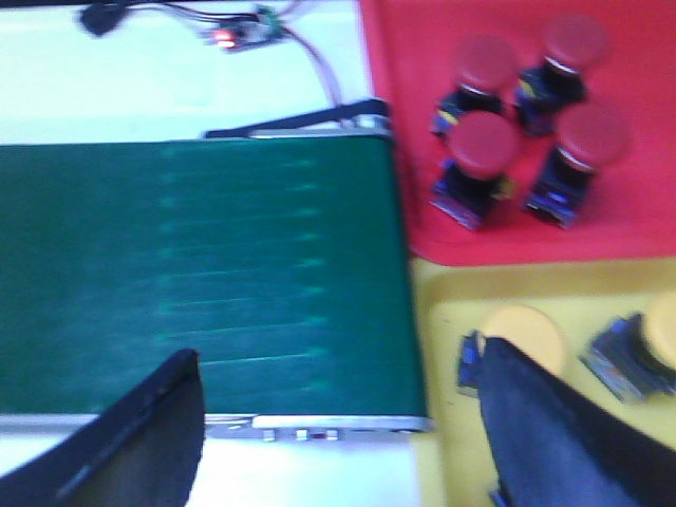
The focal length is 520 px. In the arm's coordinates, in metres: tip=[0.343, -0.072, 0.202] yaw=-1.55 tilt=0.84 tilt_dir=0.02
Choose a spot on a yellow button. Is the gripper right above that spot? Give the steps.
Yellow button: at (522, 324)
Spot straight below the gripper: (348, 460)
Gap right in the picture ≈ 0.081 m
Gap up in the picture ≈ 0.050 m
Picture right, in the arm's axes = (cos(yaw), sin(yaw)) = (cos(-1.55), sin(-1.55)) = (0.021, -1.000)
Picture up, in the arm's axes = (-sin(yaw), cos(yaw)) = (1.000, 0.021)
Move = gap right × picture right + gap up × picture up = 0.081 × (0.021, -1.000) + 0.050 × (1.000, 0.021) = (0.052, -0.080) m
New position = tip + move = (0.343, -0.072) + (0.052, -0.080) = (0.395, -0.152) m
Length of the move = √(0.052² + (-0.080)²) = 0.095 m
Lined up (within 0.02 m)? 0.095 ≥ 0.02, so no
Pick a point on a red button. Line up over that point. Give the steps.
Red button: at (484, 139)
Spot straight below the gripper: (348, 460)
Gap right in the picture ≈ 0.075 m
Gap up in the picture ≈ 0.148 m
Picture right, in the arm's axes = (cos(yaw), sin(yaw)) = (cos(-1.55), sin(-1.55)) = (0.021, -1.000)
Picture up, in the arm's axes = (-sin(yaw), cos(yaw)) = (1.000, 0.021)
Move = gap right × picture right + gap up × picture up = 0.075 × (0.021, -1.000) + 0.148 × (1.000, 0.021) = (0.150, -0.072) m
New position = tip + move = (0.343, -0.072) + (0.150, -0.072) = (0.493, -0.144) m
Length of the move = √(0.150² + (-0.072)²) = 0.166 m
Lined up already (within 0.02 m)? 0.166 ≥ 0.02, so no
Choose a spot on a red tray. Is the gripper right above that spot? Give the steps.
Red tray: at (627, 216)
Spot straight below the gripper: (348, 460)
Gap right in the picture ≈ 0.185 m
Gap up in the picture ≈ 0.145 m
Picture right, in the arm's axes = (cos(yaw), sin(yaw)) = (cos(-1.55), sin(-1.55)) = (0.021, -1.000)
Picture up, in the arm's axes = (-sin(yaw), cos(yaw)) = (1.000, 0.021)
Move = gap right × picture right + gap up × picture up = 0.185 × (0.021, -1.000) + 0.145 × (1.000, 0.021) = (0.149, -0.182) m
New position = tip + move = (0.343, -0.072) + (0.149, -0.182) = (0.492, -0.254) m
Length of the move = √(0.149² + (-0.182)²) = 0.235 m
Lined up (within 0.02 m)? 0.235 ≥ 0.02, so no
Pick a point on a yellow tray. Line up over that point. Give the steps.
Yellow tray: at (581, 295)
Spot straight below the gripper: (348, 460)
Gap right in the picture ≈ 0.146 m
Gap up in the picture ≈ 0.093 m
Picture right, in the arm's axes = (cos(yaw), sin(yaw)) = (cos(-1.55), sin(-1.55)) = (0.021, -1.000)
Picture up, in the arm's axes = (-sin(yaw), cos(yaw)) = (1.000, 0.021)
Move = gap right × picture right + gap up × picture up = 0.146 × (0.021, -1.000) + 0.093 × (1.000, 0.021) = (0.096, -0.144) m
New position = tip + move = (0.343, -0.072) + (0.096, -0.144) = (0.439, -0.216) m
Length of the move = √(0.096² + (-0.144)²) = 0.173 m
Lined up already (within 0.02 m)? 0.173 ≥ 0.02, so no
